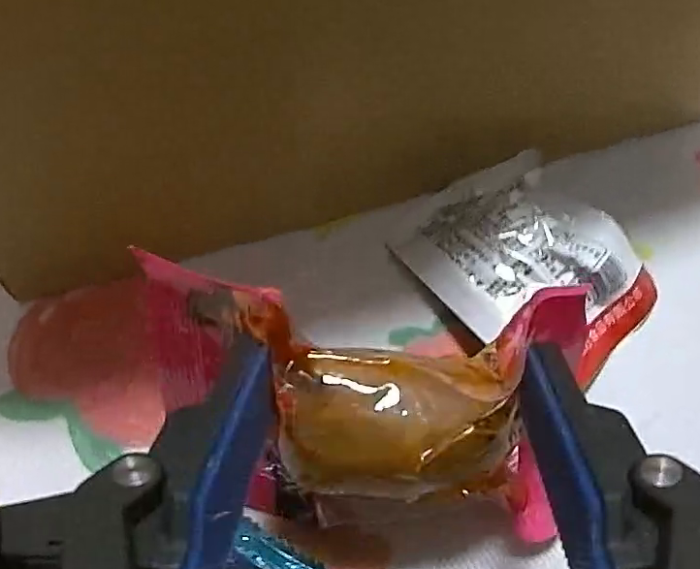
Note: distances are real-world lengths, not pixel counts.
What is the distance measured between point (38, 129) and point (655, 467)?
0.161 metres

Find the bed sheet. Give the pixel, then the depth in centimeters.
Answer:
(678, 334), 17.1 centimeters

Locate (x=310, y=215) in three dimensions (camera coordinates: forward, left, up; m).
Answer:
(0.205, 0.014, 0.024)

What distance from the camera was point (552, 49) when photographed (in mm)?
173

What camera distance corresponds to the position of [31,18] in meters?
0.118

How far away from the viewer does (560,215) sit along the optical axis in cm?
18.2

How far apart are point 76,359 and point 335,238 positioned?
0.326 ft

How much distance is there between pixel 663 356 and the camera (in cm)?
16.8

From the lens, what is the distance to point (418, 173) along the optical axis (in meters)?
0.203

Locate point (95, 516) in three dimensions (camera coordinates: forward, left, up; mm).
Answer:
(69, 33, -31)

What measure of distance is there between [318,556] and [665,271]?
0.145m

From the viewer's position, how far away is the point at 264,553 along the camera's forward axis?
0.451 feet

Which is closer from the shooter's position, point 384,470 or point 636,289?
point 384,470

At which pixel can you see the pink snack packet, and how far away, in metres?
[397, 422], 0.104 metres

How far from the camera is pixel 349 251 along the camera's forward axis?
204 millimetres

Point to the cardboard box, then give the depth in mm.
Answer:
(309,24), 143 mm

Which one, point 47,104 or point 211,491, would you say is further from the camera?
point 47,104

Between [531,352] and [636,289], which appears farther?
[636,289]

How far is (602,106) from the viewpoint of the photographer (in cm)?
20.3

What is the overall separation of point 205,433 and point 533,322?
69mm
